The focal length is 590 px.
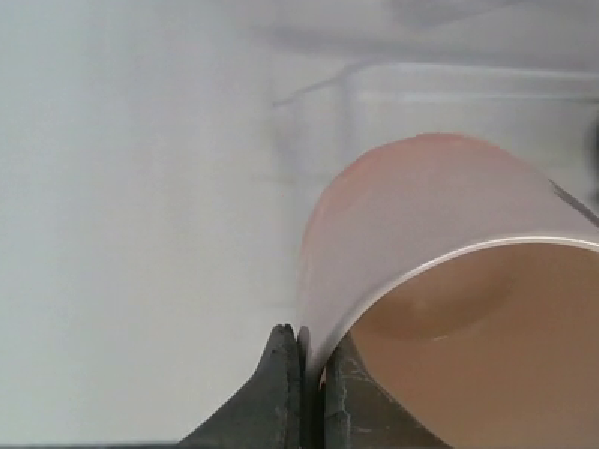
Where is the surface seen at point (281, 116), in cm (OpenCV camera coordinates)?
(-1.2, -7.4, 41.2)

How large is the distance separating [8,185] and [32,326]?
0.262 feet

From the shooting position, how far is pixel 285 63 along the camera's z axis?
41.5cm

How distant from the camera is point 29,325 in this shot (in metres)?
0.333

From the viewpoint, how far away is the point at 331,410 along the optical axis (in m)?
0.090

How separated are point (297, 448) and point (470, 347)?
0.418ft

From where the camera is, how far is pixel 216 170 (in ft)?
1.274

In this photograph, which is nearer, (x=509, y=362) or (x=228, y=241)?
(x=509, y=362)

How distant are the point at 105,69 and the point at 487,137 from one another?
0.317 meters

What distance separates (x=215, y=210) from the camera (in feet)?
1.270

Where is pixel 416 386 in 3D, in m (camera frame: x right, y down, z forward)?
(0.037, 0.052, 0.181)

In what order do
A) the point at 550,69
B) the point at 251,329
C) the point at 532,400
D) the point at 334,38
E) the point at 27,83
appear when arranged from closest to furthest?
1. the point at 532,400
2. the point at 27,83
3. the point at 251,329
4. the point at 334,38
5. the point at 550,69

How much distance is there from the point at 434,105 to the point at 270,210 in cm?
17.3

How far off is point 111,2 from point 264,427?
13.24 inches

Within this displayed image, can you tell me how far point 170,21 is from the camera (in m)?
0.376

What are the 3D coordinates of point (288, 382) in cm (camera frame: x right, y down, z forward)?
(-0.2, 2.8, 10.2)

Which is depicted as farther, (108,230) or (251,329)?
(251,329)

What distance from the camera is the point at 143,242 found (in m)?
0.365

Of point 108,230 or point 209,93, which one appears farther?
point 209,93

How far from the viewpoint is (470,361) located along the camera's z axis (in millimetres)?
185

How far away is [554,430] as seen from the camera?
15.8cm

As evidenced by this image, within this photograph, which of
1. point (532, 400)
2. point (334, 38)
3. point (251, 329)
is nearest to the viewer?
point (532, 400)

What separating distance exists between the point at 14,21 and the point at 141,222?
0.129 meters
